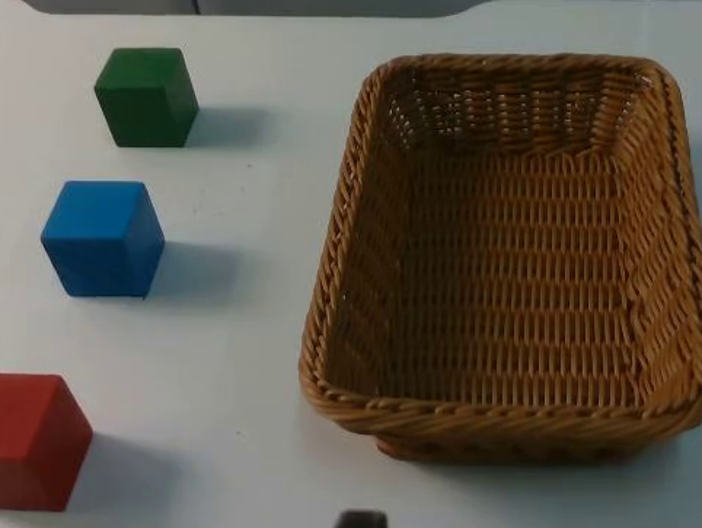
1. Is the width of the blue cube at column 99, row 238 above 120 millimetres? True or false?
False.
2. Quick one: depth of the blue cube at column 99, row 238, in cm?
Approximately 50.8 centimetres.
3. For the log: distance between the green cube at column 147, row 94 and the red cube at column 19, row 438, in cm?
Close to 28.9 centimetres.
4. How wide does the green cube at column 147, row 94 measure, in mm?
Best guess: 71 millimetres.
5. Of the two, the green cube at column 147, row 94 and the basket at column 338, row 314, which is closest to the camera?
The basket, it seems.
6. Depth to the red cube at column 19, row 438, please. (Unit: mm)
I'd say 412 millimetres.
